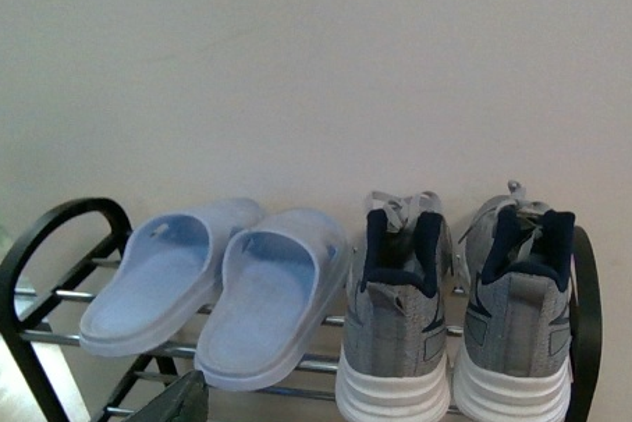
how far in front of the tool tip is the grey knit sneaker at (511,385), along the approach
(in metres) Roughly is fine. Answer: about 0.20 m
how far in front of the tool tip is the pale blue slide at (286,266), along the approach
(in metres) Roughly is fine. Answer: about 0.35 m
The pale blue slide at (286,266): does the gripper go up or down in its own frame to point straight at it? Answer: down
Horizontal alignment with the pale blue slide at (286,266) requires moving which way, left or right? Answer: left
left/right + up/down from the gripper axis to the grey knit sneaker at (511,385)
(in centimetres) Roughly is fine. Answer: right 7 cm; down 18 cm
